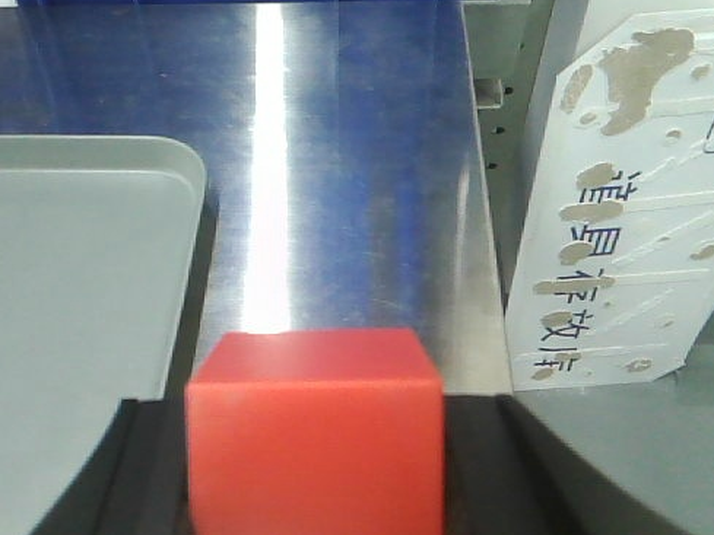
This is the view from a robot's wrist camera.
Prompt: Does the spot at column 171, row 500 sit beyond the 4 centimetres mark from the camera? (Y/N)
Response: Y

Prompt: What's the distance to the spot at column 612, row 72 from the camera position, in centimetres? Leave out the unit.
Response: 73.2

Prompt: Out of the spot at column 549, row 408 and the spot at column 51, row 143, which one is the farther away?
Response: spot at column 549, row 408

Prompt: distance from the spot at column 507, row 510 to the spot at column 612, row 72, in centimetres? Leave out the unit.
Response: 72.0

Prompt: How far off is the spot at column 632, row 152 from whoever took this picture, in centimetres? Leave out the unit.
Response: 81.0

